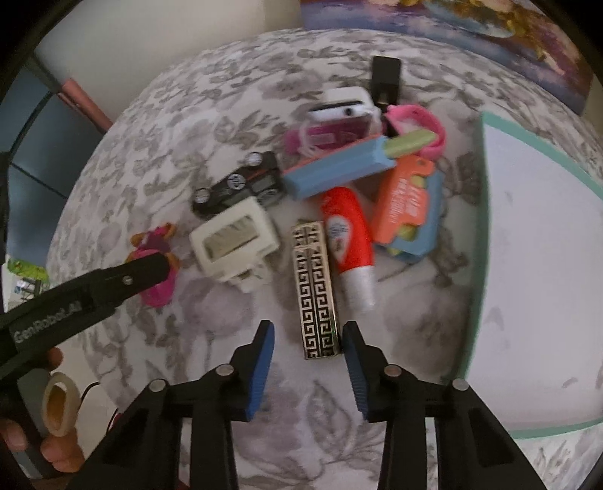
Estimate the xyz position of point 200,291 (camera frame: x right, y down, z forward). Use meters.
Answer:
(-0.080, 0.020, 0.163)

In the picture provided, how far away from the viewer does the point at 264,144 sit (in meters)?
0.191

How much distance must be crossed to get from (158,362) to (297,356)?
125 mm

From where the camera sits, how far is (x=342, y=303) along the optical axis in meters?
0.139

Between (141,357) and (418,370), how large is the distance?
224 mm

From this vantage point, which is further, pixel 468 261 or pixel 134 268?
pixel 468 261

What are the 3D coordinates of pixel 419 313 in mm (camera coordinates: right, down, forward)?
(69, 29, 126)

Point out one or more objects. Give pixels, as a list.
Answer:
- slotted window (235, 241)

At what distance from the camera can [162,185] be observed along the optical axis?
212 mm

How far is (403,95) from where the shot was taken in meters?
0.173

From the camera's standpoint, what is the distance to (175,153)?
0.735 feet

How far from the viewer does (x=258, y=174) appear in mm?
146

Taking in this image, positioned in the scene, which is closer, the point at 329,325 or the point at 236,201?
the point at 329,325

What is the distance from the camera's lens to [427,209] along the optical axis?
0.122 meters

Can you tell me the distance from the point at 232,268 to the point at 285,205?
62 mm

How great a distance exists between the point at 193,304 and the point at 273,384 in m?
0.085

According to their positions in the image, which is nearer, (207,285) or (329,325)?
(329,325)

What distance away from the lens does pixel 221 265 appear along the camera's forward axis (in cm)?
13.7
